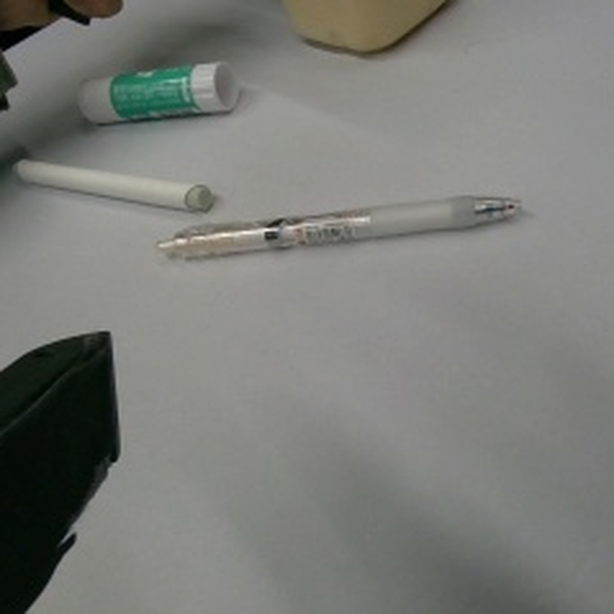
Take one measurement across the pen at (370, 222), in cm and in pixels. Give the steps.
Real size ≈ 14.7 cm
Edge pixels: (157, 246), (520, 206)
Size in the image = √((520 - 157)² + (246 - 206)²) = 365 px
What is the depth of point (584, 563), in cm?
13.0
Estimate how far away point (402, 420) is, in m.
0.17
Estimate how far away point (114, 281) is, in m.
0.25
